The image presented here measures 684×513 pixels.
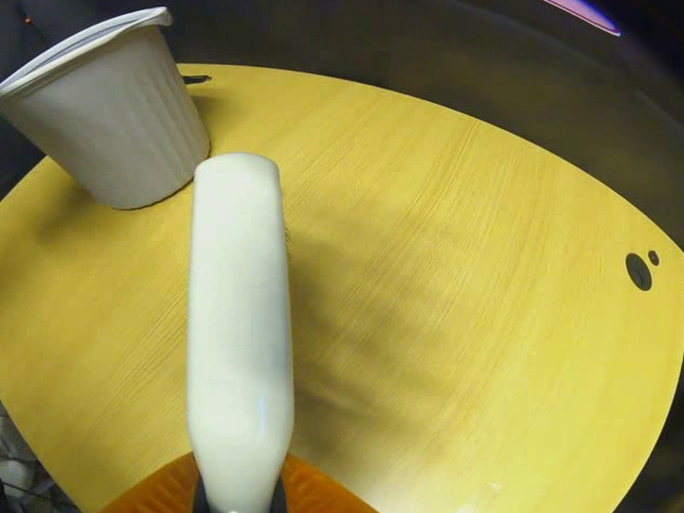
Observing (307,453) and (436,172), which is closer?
(307,453)

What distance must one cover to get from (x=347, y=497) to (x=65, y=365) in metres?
0.23

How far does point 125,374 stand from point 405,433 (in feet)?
0.61

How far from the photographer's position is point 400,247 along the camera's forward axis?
0.782 ft

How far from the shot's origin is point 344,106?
0.34 metres

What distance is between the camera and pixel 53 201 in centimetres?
29.1

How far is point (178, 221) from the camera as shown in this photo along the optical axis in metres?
0.26

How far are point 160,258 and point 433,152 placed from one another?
254 mm

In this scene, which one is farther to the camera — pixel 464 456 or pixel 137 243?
pixel 137 243

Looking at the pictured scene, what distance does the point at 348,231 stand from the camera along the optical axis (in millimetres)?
246

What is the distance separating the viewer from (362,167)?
0.922 feet

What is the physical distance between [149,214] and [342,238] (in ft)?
0.55

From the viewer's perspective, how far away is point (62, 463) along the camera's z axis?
5.63 inches

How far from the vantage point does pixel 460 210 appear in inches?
10.17

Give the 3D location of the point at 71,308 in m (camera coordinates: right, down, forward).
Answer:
(-0.213, 0.041, 0.211)

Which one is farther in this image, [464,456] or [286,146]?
[286,146]

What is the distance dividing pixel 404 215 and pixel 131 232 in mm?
222

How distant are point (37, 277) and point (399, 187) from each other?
1.104ft

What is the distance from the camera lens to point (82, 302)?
21.3cm

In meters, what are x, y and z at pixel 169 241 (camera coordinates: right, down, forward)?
(-0.133, -0.017, 0.246)

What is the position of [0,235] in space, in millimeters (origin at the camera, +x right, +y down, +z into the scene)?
(-411, -54, 274)
